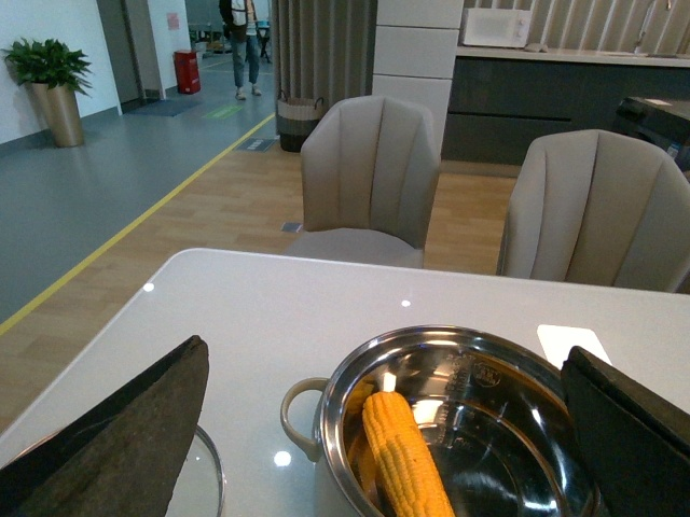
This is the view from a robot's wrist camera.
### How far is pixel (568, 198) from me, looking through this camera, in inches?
41.1 in

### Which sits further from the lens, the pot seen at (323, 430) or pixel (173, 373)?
the pot seen at (323, 430)

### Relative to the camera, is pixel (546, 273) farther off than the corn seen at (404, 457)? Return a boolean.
true

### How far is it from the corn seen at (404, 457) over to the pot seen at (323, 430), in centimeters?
7.3 cm

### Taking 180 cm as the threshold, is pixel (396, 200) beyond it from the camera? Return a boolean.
false

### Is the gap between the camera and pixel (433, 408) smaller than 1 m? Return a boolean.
true

